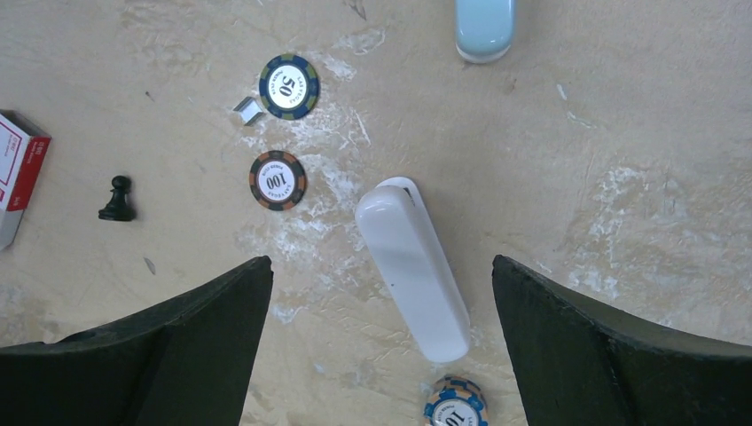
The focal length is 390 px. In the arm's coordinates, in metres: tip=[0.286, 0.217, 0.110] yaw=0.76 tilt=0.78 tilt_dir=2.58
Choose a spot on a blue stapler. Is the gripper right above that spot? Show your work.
Blue stapler: pixel (484, 17)
Where the gripper would land: (400, 264)
Gap right in the image: about 0.039 m
Gap up in the image: about 0.116 m
Image right, in the arm's axes = (cos(yaw), sin(yaw)) = (cos(0.76), sin(0.76)) = (0.725, 0.689)
Image up, in the arm's axes = (-sin(yaw), cos(yaw)) = (-0.689, 0.725)
Move = gap right * image right + gap up * image up = 0.039 * (0.725, 0.689) + 0.116 * (-0.689, 0.725) = (-0.052, 0.111) m
Goal = tip + move = (0.286, 0.217) + (-0.052, 0.111) = (0.234, 0.328) m
Distance to move = sqrt((-0.052)^2 + 0.111^2) = 0.123 m
Lined up (within 0.02 m)? 0.123 >= 0.02, so no
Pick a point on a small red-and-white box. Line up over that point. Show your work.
Small red-and-white box: pixel (24, 141)
Where the gripper would land: (400, 264)
Gap right in the image: about -0.283 m
Gap up in the image: about 0.073 m
Image right, in the arm's axes = (cos(yaw), sin(yaw)) = (cos(0.76), sin(0.76)) = (0.725, 0.689)
Image up, in the arm's axes = (-sin(yaw), cos(yaw)) = (-0.689, 0.725)
Move = gap right * image right + gap up * image up = -0.283 * (0.725, 0.689) + 0.073 * (-0.689, 0.725) = (-0.255, -0.142) m
Goal = tip + move = (0.286, 0.217) + (-0.255, -0.142) = (0.031, 0.075) m
Distance to move = sqrt((-0.255)^2 + (-0.142)^2) = 0.292 m
Lined up before the move (within 0.02 m)? 0.292 >= 0.02, so no
